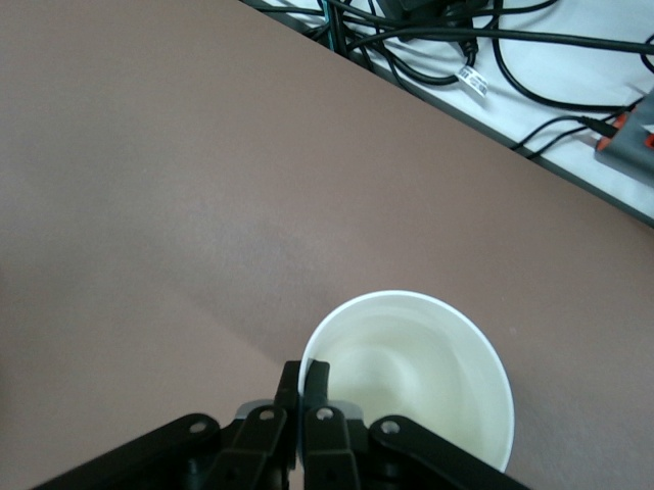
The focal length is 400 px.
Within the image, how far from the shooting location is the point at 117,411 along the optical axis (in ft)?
0.924

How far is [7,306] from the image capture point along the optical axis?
0.987ft

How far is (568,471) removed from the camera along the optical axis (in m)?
0.255

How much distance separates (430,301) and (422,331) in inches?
0.89

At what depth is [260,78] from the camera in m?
0.318

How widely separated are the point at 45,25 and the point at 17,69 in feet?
0.151

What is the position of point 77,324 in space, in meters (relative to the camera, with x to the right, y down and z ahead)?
(-0.190, 0.056, 0.295)

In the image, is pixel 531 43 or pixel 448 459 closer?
pixel 448 459

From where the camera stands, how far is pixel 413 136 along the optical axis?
0.301 m

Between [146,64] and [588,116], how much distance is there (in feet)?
1.152

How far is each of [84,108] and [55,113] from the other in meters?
0.025

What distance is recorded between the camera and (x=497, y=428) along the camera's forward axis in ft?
0.470

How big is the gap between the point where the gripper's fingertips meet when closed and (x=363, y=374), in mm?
46

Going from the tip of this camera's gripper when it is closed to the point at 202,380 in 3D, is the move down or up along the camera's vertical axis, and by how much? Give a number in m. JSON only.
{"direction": "down", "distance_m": 0.031}

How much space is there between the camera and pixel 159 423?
0.278 m

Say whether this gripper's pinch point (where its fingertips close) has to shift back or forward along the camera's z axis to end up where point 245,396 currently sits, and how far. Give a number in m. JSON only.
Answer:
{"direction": "forward", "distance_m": 0.113}

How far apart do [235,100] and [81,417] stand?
26.4cm

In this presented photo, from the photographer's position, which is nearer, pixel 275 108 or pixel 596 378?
pixel 596 378

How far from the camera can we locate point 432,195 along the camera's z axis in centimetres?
29.2

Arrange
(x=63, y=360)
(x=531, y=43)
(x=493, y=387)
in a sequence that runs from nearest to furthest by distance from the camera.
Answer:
(x=493, y=387), (x=63, y=360), (x=531, y=43)

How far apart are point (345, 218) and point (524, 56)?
7.84 inches

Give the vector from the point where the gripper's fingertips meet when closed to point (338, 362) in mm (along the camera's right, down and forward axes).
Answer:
(15, -4, 39)

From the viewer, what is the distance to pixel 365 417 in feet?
0.612

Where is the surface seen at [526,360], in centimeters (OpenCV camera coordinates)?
(13.4, 7.6, 26.9)

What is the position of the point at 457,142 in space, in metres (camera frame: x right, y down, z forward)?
(0.096, -0.081, 0.297)

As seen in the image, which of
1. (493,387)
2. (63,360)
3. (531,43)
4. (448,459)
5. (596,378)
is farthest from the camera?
(531,43)
